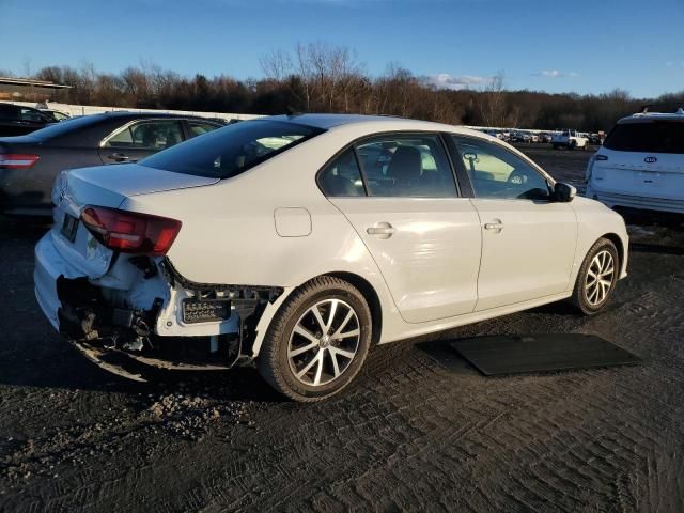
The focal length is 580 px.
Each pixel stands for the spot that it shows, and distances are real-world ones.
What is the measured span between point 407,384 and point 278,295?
114cm

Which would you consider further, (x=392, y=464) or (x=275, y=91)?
(x=275, y=91)

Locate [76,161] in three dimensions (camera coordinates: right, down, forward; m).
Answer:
(-3.03, -1.08, 6.63)

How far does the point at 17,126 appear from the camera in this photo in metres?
17.0

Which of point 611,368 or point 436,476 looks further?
point 611,368

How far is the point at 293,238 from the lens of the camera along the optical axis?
123 inches

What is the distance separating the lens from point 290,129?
3783mm

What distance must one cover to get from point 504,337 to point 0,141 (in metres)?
5.71

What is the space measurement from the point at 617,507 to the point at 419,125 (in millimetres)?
2620

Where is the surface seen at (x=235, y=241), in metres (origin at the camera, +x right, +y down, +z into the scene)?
(-0.54, -0.08, 2.96)

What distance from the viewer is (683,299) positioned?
19.3ft

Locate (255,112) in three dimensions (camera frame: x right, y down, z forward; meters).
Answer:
(-8.40, -14.04, 56.84)

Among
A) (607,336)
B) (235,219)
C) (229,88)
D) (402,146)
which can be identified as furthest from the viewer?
(229,88)

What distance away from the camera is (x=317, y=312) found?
331cm

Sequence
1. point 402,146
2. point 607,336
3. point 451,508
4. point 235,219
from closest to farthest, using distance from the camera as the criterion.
point 451,508 → point 235,219 → point 402,146 → point 607,336

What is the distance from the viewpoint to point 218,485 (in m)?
2.60

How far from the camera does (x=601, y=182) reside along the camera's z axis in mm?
8367

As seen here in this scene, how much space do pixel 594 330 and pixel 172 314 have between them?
142 inches

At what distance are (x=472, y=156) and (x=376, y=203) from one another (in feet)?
3.57

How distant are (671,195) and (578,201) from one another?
3485mm

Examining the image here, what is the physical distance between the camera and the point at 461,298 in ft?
13.2

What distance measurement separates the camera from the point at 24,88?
5691cm

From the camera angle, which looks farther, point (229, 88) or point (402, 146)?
point (229, 88)
